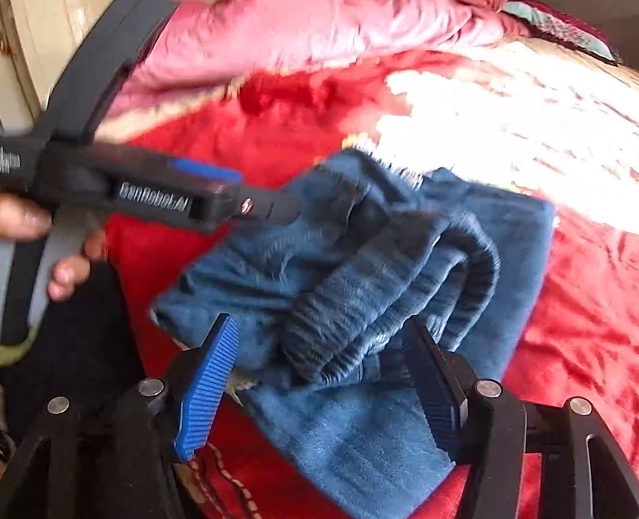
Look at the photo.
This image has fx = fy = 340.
> Camera-to-point <126, 45> range?
10.8 cm
> Kindly provide the distance between point <271, 267> and point <332, 338>.
5.8 cm
> Depth-wise, point <271, 267> or point <168, 18>: which comes first?
Point <168, 18>
> checking depth order, point <230, 83> or point <181, 436> nearer the camera?
Point <181, 436>
> Say the depth of point <332, 338>.
15.7 cm
> Give me the depth of point <297, 210>.
19.8 cm
> What's the distance between point <297, 210> and point <230, 83>?
50.7 cm
